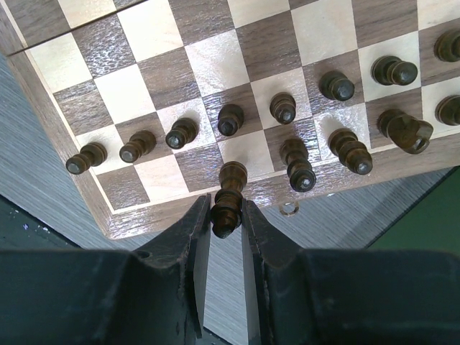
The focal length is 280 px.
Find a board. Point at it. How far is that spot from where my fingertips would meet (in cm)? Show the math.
Where the fingertips would meet: at (225, 206), depth ≈ 14.9 cm
Board: at (157, 62), depth ≈ 16.4 cm
Forward = object depth - fingertip depth = 16.4 - 14.9 = 1.5 cm
Right of the fingertips ≈ -4.1 cm
Down from the fingertips ≈ -8.2 cm
Distance = sqrt(forward^2 + right^2 + down^2) = sqrt(1.5^2 + (-4.1)^2 + (-8.2)^2) = 9.3 cm
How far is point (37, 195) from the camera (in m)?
0.242
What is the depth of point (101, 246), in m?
0.258
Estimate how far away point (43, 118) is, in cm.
18.5
